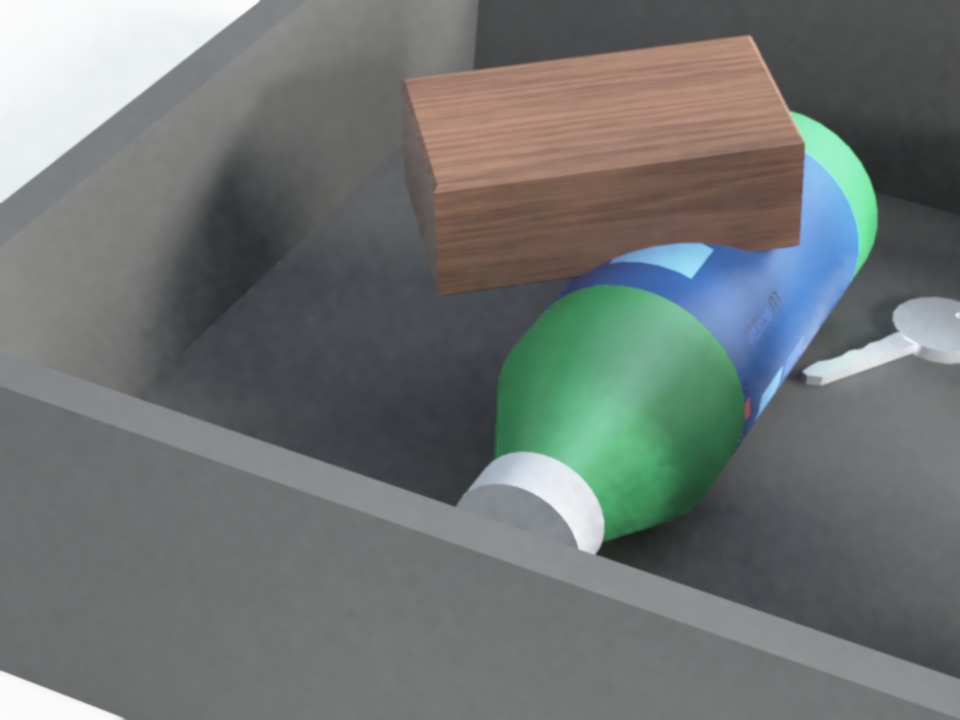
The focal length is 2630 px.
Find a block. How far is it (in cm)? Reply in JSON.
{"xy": [599, 161], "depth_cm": 59.5}
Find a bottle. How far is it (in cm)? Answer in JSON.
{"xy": [665, 366], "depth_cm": 57.8}
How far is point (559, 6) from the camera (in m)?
0.763
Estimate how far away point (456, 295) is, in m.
0.688
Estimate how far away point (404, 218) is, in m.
0.719
